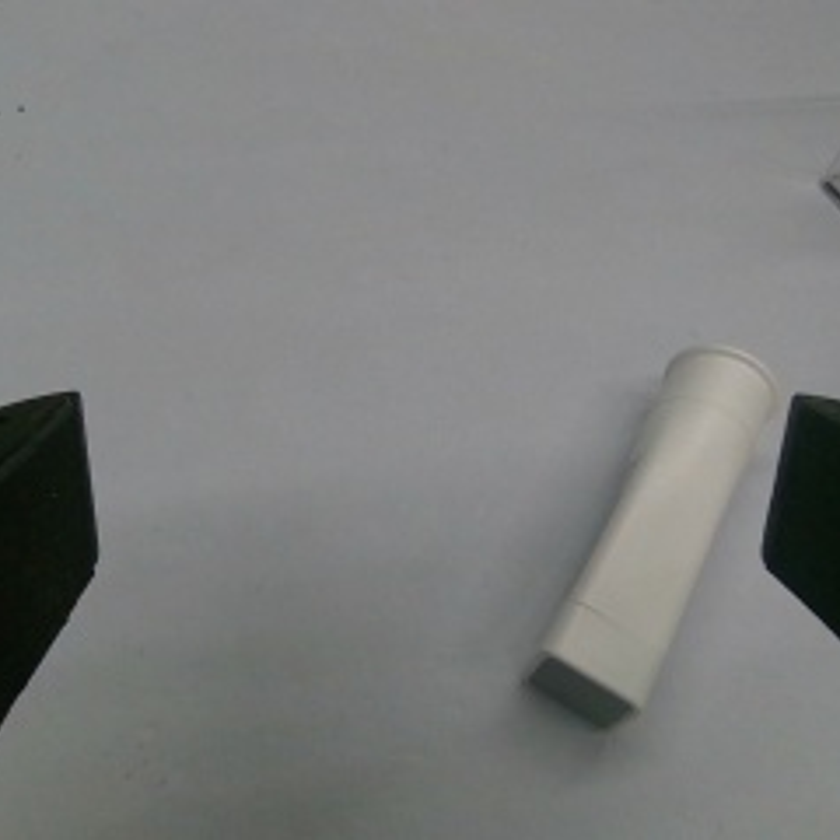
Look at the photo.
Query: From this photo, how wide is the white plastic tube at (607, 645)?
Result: Approximately 1.9 centimetres.
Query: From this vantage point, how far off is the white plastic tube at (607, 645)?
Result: About 14.0 centimetres from the camera.
